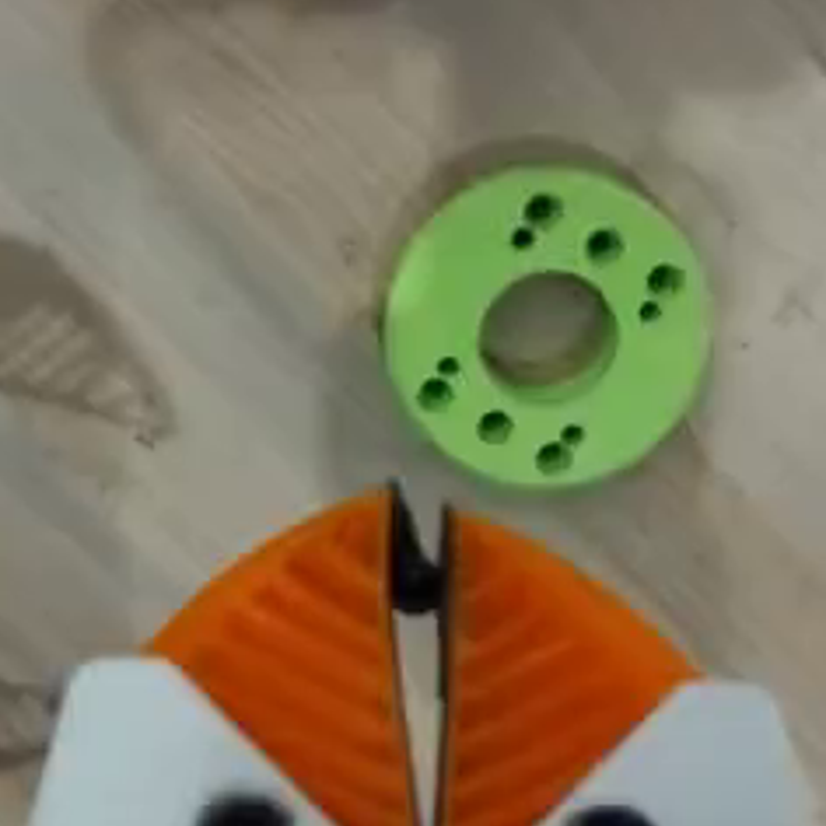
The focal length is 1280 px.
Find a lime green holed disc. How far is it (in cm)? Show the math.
Pixel: (544, 218)
Edges: (434, 441), (664, 210)
Apparent span = sqrt((664 - 434)**2 + (441 - 210)**2) = 326 px
True span ~ 8.7 cm
Depth = focal length * true span / apparent span = 1280 * 8.7 / 326 = 34.2 cm
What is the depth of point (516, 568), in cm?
16.2
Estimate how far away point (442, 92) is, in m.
0.34
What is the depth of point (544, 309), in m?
0.36
